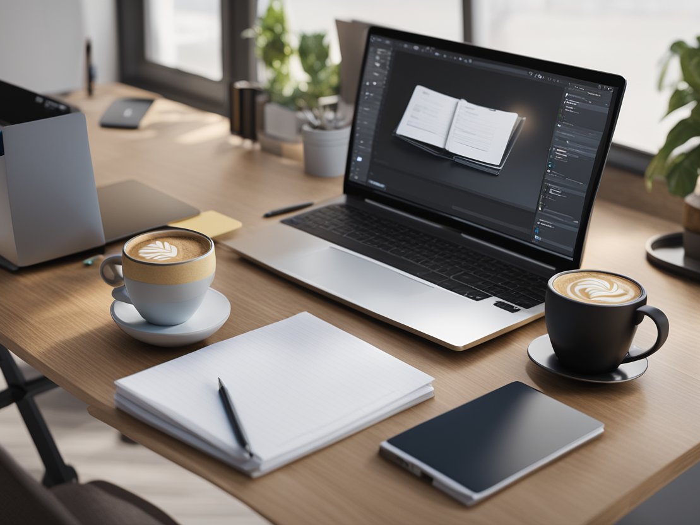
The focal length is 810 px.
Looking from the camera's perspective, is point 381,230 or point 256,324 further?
point 381,230

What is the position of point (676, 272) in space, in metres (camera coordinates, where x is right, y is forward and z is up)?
(0.51, 1.27, -0.02)

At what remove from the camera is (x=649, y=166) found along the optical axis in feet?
4.49

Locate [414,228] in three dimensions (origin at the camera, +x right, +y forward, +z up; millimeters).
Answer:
(105, 1310, 56)

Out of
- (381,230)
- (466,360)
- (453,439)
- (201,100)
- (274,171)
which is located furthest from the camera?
(201,100)

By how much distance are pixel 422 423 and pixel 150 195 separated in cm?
82

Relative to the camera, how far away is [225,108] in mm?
2440

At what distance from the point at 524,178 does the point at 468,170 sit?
10cm

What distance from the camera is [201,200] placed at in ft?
4.86

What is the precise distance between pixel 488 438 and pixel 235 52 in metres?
1.82

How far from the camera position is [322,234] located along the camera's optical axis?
130 cm

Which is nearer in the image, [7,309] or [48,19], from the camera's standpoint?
[7,309]

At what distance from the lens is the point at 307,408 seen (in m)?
0.85

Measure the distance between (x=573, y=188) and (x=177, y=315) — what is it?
1.85 feet

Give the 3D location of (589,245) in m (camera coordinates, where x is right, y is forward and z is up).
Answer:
(0.41, 1.38, 0.03)

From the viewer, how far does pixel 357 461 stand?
0.80 m

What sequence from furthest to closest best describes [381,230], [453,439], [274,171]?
[274,171] → [381,230] → [453,439]

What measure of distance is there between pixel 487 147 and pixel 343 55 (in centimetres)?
68

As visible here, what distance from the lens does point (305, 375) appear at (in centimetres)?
91

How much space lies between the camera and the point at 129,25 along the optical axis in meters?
2.71

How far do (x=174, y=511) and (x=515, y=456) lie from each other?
4.02ft

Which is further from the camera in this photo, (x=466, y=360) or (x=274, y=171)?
(x=274, y=171)

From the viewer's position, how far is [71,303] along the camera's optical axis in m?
1.10
